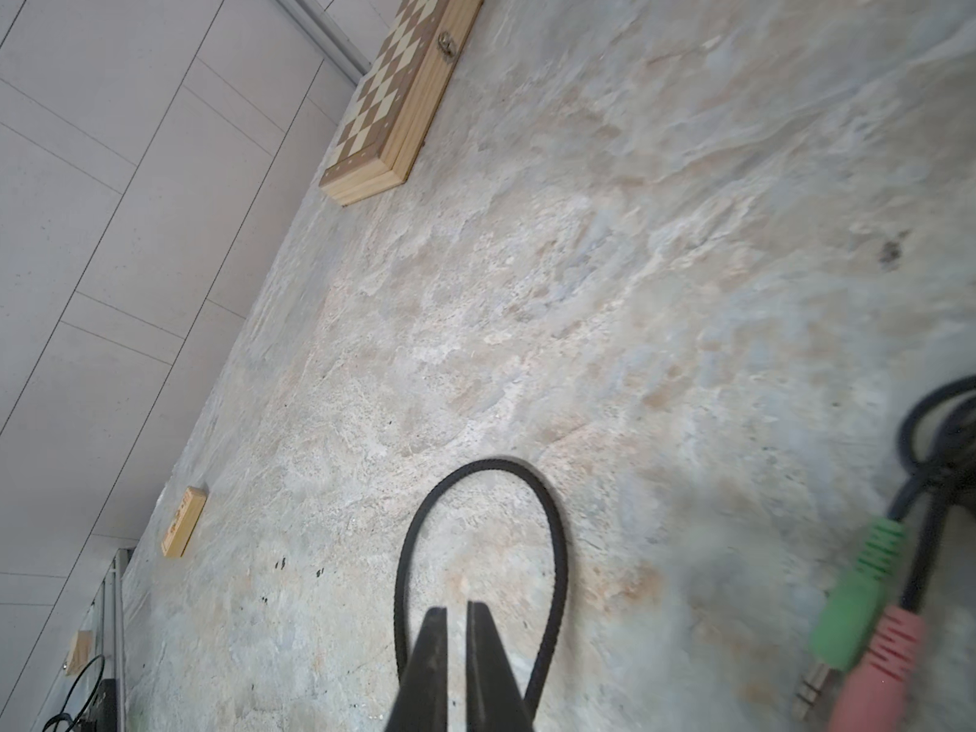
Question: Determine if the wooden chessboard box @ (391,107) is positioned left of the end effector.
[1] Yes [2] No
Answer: [1]

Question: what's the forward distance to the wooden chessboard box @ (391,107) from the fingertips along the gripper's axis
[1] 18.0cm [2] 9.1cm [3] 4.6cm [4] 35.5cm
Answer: [4]

